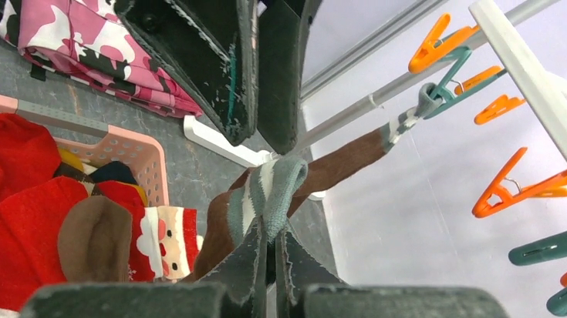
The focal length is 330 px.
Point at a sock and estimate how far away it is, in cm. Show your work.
Pixel: (94, 236)
Opposite edges: (57, 239), (130, 239)
Apparent size = 130 - 57 = 73 px
Actual size ~ 5.7 cm
Depth = focal length * actual size / apparent size = 330 * 5.7 / 73 = 25.8 cm
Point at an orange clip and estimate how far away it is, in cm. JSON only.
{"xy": [430, 53], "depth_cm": 31.4}
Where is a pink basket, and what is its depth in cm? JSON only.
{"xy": [129, 146], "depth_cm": 38.3}
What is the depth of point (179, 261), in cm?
34.5
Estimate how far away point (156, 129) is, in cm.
51.4
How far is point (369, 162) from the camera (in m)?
0.275
